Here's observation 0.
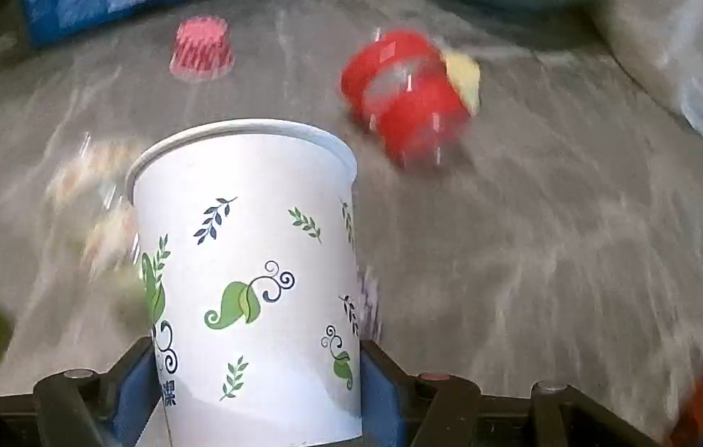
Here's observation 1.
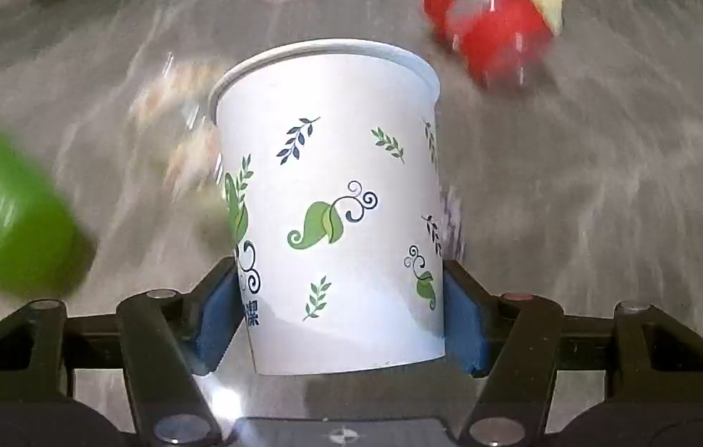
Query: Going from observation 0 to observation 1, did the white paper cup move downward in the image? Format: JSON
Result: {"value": "no"}
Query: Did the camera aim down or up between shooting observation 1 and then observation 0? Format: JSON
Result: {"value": "up"}
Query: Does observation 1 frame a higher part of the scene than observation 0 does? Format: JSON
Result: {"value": "no"}
